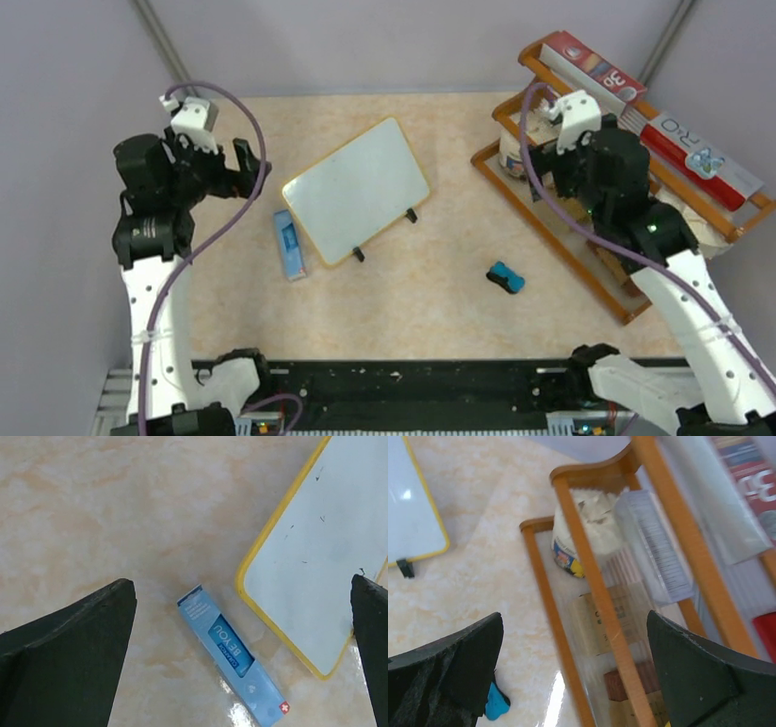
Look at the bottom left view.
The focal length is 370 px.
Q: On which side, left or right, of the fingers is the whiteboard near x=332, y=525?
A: right
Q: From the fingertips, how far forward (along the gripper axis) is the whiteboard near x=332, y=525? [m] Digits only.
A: 0.165
